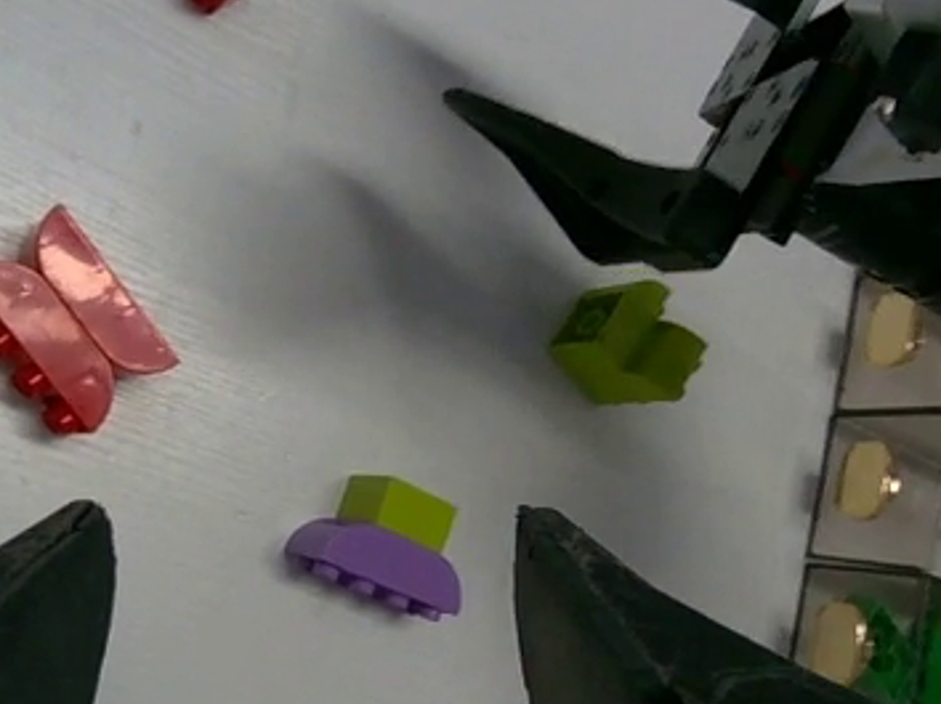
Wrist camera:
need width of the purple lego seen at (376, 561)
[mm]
Close to 25 millimetres.
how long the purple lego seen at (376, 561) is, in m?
Estimated 0.067 metres.
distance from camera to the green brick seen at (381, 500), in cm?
Approximately 38.4 centimetres.
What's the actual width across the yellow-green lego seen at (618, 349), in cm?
I'd put it at 4.7 centimetres.
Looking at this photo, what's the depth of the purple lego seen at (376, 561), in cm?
38.0 centimetres or so.
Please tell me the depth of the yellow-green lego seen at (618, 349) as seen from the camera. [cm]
Somewhere near 43.6 centimetres.
